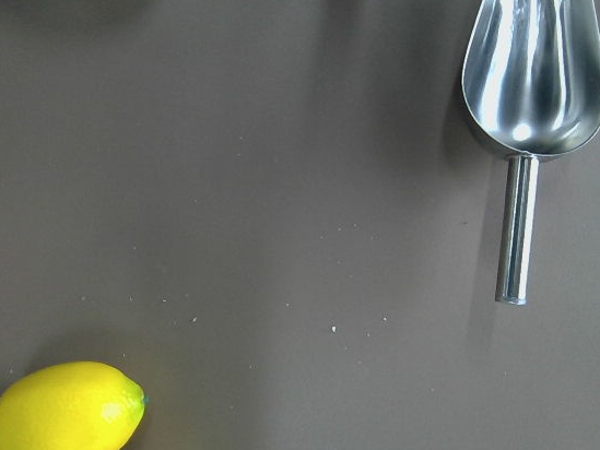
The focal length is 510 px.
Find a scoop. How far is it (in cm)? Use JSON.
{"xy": [533, 72], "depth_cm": 34.6}
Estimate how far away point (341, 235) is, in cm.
36.0
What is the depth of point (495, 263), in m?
0.37
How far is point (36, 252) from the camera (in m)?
0.35
